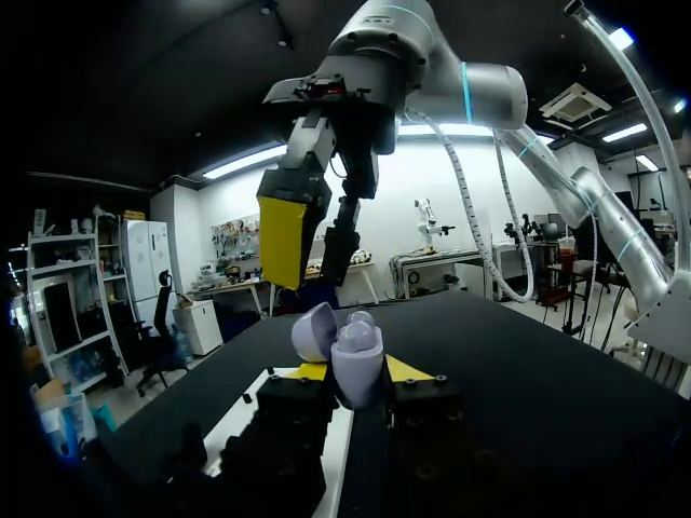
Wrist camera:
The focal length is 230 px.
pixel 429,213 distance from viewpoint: 2.59 m.
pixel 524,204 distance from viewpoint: 2.89 m.
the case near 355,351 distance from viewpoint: 0.09 m.
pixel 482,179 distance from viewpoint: 2.94 m.
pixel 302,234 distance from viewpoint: 0.09 m.
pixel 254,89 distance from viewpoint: 2.04 m.
